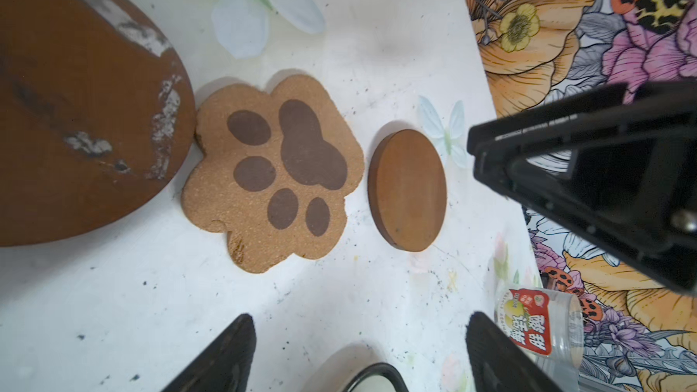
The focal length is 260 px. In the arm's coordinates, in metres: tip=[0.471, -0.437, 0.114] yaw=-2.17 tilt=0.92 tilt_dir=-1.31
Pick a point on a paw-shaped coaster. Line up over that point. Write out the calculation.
Paw-shaped coaster: at (273, 170)
Going straight down, the gripper lands at: (264, 291)
Error right in the image ≈ -0.001 m
Error up in the image ≈ 0.069 m
Image right, in the arm's axes = (cos(yaw), sin(yaw)) = (cos(-2.17), sin(-2.17)) = (-0.564, -0.826)
Image up, in the arm's axes = (-sin(yaw), cos(yaw)) = (0.826, -0.564)
Move = error right × image right + error up × image up = -0.001 × (-0.564, -0.826) + 0.069 × (0.826, -0.564) = (0.058, -0.038) m
New position = tip + move = (0.471, -0.437) + (0.058, -0.038) = (0.529, -0.475) m
Distance to move = √(0.058² + (-0.038)²) = 0.069 m
Already lined up (within 0.02 m)? 0.069 ≥ 0.02, so no
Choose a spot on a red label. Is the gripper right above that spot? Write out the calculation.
Red label: at (527, 323)
Going straight down, the gripper lands at: (264, 291)
Error right in the image ≈ 0.330 m
Error up in the image ≈ -0.076 m
Image right, in the arm's axes = (cos(yaw), sin(yaw)) = (cos(-2.17), sin(-2.17)) = (-0.564, -0.826)
Image up, in the arm's axes = (-sin(yaw), cos(yaw)) = (0.826, -0.564)
Move = error right × image right + error up × image up = 0.330 × (-0.564, -0.826) + (-0.076) × (0.826, -0.564) = (-0.249, -0.230) m
New position = tip + move = (0.471, -0.437) + (-0.249, -0.230) = (0.222, -0.667) m
Distance to move = √((-0.249)² + (-0.230)²) = 0.339 m
Lined up (within 0.02 m)? 0.339 ≥ 0.02, so no
